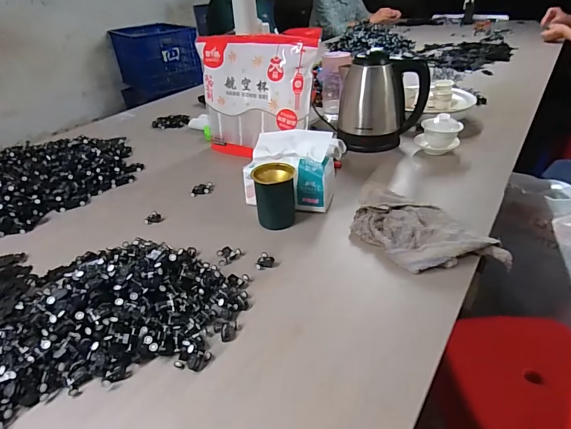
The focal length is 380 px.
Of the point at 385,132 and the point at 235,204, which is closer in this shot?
the point at 235,204

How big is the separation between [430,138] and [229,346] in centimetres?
66.9

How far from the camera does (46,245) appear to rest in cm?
68.9

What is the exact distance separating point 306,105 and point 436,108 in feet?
1.299

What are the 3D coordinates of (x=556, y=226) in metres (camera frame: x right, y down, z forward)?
(0.624, 0.028, 0.884)

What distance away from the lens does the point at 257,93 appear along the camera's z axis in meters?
0.852

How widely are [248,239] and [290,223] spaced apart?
0.082 meters

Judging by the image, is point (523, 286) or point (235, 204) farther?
point (523, 286)

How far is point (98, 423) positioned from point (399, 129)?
833 millimetres

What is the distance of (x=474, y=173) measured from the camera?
81.8 cm

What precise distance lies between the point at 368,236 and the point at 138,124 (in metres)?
0.893

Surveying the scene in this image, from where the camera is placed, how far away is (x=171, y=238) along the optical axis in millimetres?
680

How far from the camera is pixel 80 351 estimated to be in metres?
0.471

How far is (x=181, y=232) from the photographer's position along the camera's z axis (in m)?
0.698

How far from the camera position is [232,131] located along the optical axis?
37.53 inches

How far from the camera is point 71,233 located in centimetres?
71.3

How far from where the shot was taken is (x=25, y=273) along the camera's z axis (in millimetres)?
620

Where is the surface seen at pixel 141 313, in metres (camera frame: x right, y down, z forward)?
(-0.184, 0.126, 0.486)

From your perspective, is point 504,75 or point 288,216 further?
point 504,75

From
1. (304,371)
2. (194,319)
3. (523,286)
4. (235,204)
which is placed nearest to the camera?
(304,371)

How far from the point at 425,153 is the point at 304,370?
0.651m

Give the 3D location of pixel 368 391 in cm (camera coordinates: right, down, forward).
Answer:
(9.0, 19.3, 41.9)

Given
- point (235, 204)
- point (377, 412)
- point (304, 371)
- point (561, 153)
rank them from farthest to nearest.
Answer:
point (561, 153)
point (235, 204)
point (304, 371)
point (377, 412)
